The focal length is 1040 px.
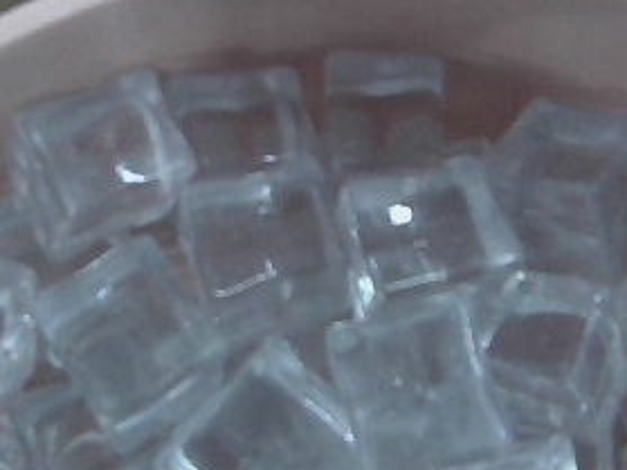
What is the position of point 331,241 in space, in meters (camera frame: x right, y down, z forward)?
(0.003, 0.001, 0.168)

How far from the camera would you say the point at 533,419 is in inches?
6.90

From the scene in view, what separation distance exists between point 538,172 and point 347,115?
0.032 meters

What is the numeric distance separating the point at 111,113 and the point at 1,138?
1.8 cm

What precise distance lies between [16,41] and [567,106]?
0.292 ft

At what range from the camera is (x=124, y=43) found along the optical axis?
0.489ft

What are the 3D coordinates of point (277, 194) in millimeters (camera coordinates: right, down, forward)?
(-6, -7, 171)

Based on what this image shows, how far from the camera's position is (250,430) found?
6.59 inches

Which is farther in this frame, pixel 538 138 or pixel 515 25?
pixel 538 138

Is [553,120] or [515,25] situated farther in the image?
[553,120]

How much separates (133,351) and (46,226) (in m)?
0.025

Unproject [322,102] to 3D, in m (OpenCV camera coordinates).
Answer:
(0.002, -0.022, 0.175)

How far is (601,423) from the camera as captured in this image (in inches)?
7.00

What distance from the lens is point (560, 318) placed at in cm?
17.3

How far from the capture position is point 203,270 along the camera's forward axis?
0.170 metres

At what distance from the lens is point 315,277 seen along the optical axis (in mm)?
168

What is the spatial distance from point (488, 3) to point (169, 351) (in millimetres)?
74

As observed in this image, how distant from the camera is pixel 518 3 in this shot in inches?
5.55

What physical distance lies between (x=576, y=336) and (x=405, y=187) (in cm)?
3.7

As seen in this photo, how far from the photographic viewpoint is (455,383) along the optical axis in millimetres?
171

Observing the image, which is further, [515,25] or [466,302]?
[466,302]
